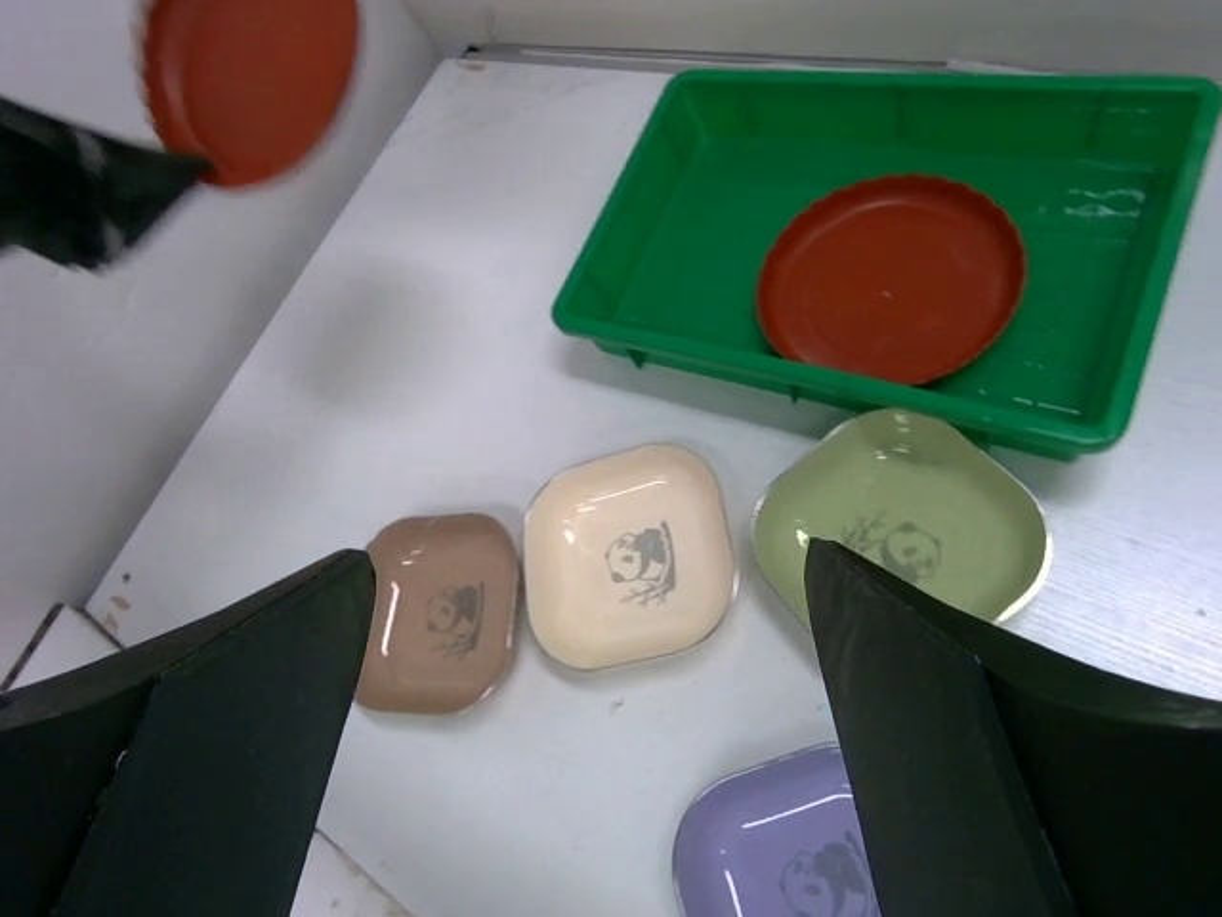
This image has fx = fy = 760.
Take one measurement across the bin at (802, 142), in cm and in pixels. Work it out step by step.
True size ≈ 36.8 cm
Edge pixels: (631, 156), (1171, 278)
Apparent size = sqrt((1171 - 631)^2 + (278 - 156)^2) = 554 px
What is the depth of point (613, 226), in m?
0.578
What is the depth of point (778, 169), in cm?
60.1
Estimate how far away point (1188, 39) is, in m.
0.494
